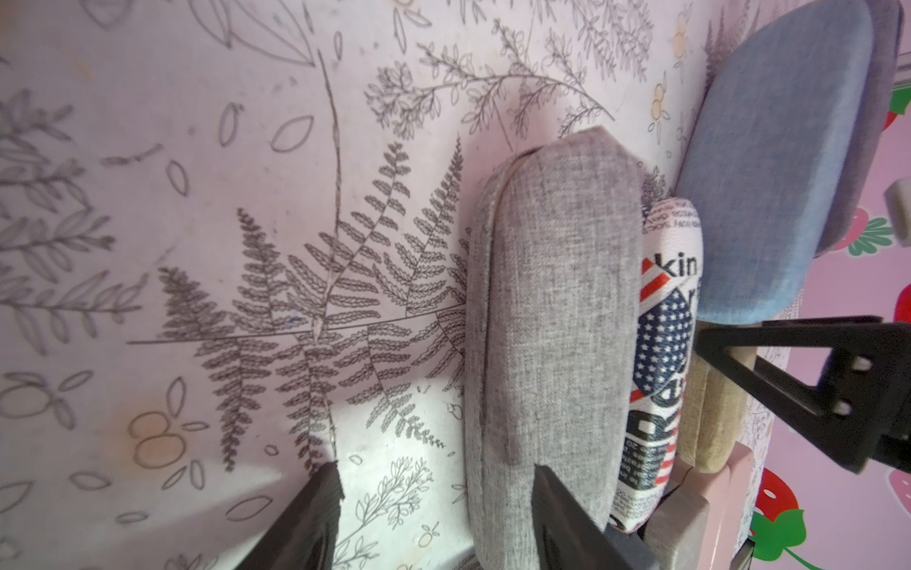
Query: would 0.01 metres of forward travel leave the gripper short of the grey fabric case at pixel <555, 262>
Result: Yes
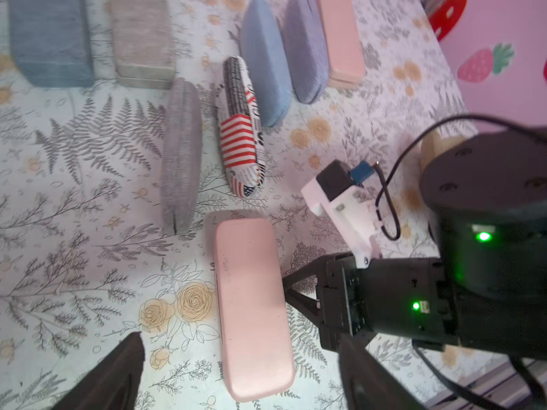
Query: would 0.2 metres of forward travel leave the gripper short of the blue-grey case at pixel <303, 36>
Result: Yes
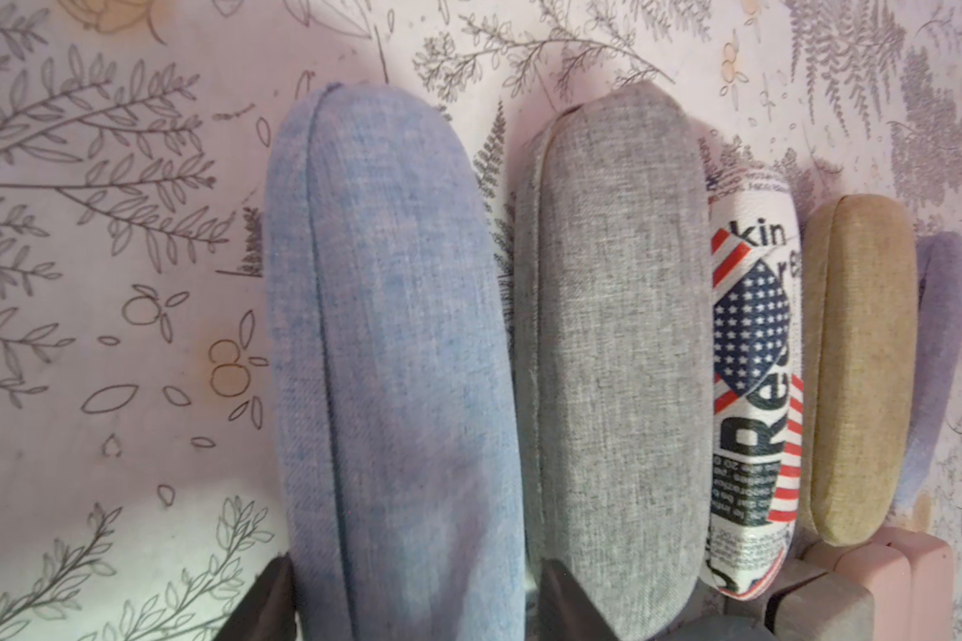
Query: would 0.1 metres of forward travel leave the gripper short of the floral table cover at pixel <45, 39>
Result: No
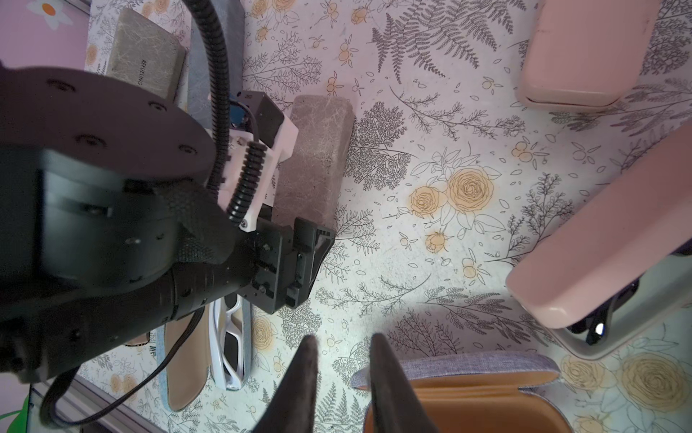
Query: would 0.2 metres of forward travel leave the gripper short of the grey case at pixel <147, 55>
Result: Yes
